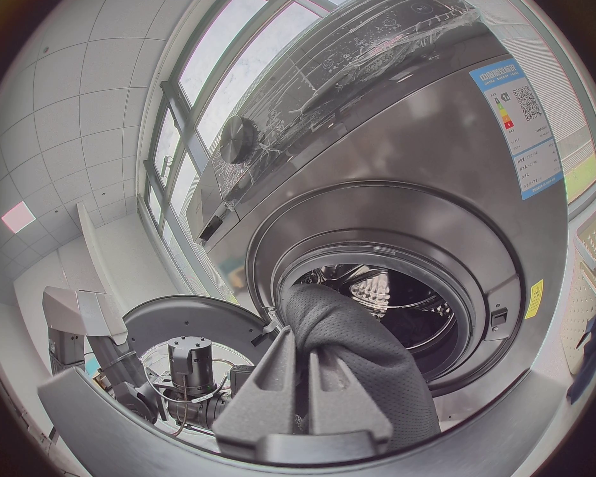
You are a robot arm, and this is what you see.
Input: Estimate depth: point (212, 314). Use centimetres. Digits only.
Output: 28.2
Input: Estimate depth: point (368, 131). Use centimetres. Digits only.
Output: 11.6
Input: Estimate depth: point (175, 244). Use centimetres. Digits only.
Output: 263.1
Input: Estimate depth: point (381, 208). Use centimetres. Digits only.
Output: 14.5
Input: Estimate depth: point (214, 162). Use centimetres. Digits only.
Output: 23.4
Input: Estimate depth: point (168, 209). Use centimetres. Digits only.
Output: 228.4
